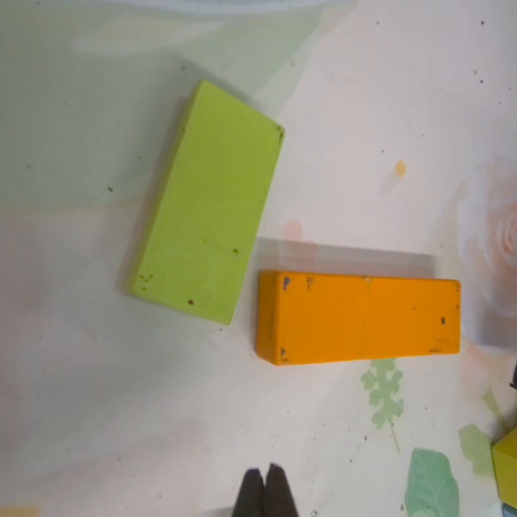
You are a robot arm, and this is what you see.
**What would you say the width of the green block is?
(1) 0.141 m
(2) 0.065 m
(3) 0.030 m**
(3) 0.030 m

**How long is the green block?
(1) 0.061 m
(2) 0.017 m
(3) 0.032 m**
(1) 0.061 m

**What is the depth value of the green block?
(1) 0.224 m
(2) 0.110 m
(3) 0.926 m
(4) 0.456 m**
(2) 0.110 m

